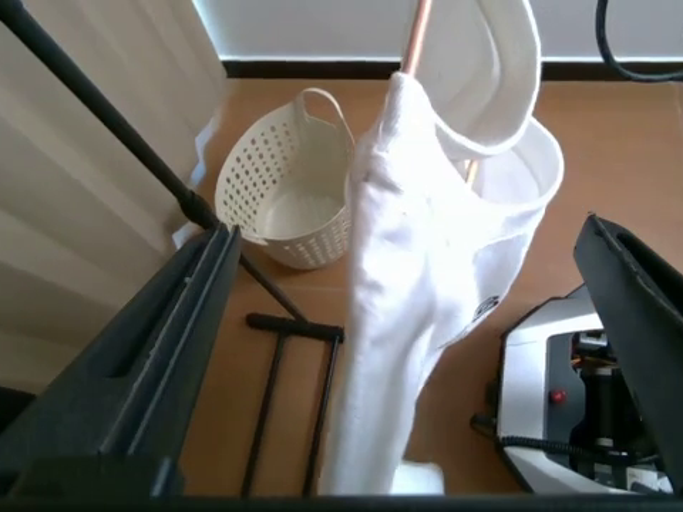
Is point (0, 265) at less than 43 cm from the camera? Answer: no
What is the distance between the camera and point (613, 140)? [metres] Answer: Looks like 1.448 m.
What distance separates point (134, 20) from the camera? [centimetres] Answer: Approximately 114.3 cm.
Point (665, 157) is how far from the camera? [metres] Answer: Close to 1.387 m.
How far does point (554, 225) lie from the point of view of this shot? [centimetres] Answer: Maybe 138.7 cm.
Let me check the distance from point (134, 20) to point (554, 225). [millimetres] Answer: I get 1273 mm.
